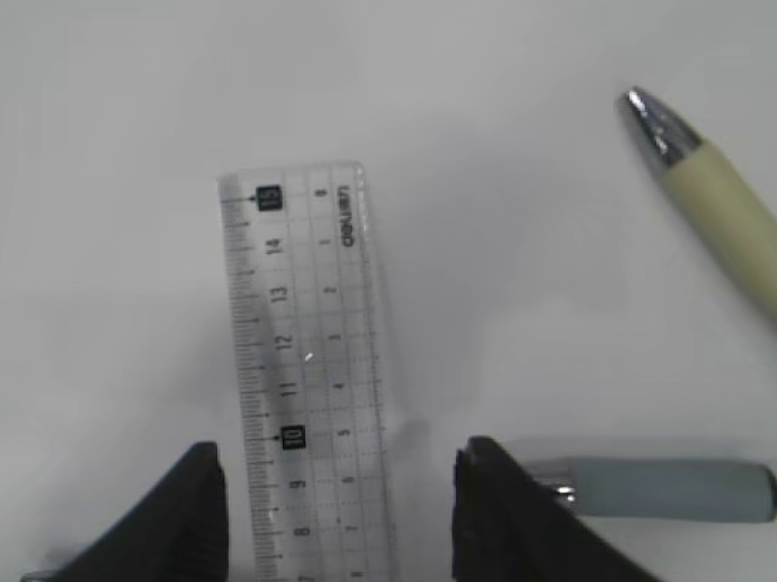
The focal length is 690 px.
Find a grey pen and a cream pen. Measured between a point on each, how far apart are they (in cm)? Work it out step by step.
Grey pen: pixel (661, 487), depth ≈ 14.0 cm
Cream pen: pixel (725, 213), depth ≈ 13.1 cm
Offset across the image ≈ 5.4 cm
Depth offset = 14.0 − 13.1 = 0.9 cm
Total distance = √(offset across the image² + depth offset²) = √(5.4² + 0.9²) = 5.5 cm
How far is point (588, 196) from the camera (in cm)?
14.2
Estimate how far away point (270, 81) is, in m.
0.143
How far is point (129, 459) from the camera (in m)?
0.156
